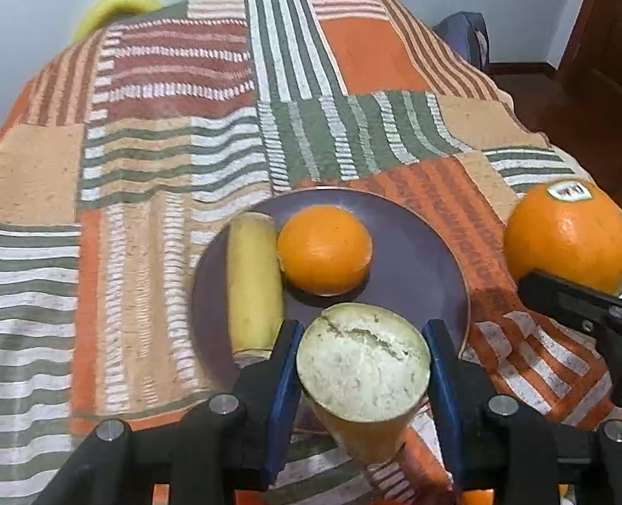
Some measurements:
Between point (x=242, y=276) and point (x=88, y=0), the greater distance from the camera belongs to point (x=88, y=0).
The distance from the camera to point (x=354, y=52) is 0.466 m.
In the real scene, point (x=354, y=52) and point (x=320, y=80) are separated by 0.083 m, point to point.
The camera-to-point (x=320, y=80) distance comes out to 0.432 m.
